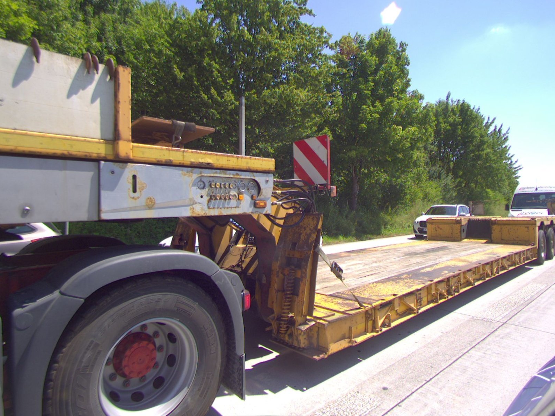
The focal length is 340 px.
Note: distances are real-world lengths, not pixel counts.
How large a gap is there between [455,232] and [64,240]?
9.94m

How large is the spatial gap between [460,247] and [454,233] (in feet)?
8.15

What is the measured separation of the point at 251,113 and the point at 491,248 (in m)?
6.91

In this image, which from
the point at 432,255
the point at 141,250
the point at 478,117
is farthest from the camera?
the point at 478,117

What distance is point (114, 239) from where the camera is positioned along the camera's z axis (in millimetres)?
3540

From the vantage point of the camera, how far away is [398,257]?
6.38 metres

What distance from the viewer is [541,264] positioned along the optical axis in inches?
345

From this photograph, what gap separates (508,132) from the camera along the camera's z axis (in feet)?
131

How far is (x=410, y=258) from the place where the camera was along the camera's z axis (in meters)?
6.20

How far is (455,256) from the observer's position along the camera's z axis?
6518mm

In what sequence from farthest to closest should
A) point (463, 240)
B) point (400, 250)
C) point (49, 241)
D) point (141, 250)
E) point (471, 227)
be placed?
1. point (471, 227)
2. point (463, 240)
3. point (400, 250)
4. point (141, 250)
5. point (49, 241)

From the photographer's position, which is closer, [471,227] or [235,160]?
[235,160]

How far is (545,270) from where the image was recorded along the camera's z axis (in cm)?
792

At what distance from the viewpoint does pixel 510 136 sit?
37768 mm

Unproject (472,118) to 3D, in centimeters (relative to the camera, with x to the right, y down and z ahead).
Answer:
(1996, -888, 3575)

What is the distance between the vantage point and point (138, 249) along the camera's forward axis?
11.9 ft

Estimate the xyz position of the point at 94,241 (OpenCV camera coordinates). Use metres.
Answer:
(-1.84, 0.32, 3.41)

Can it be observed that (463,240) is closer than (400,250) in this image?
No

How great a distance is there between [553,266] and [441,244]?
2.67 m

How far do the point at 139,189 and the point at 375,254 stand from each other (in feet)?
18.2

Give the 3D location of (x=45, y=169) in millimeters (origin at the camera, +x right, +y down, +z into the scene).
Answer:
(-2540, -405, 3694)

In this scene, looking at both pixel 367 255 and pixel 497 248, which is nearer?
pixel 367 255

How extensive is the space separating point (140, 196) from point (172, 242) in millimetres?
2700
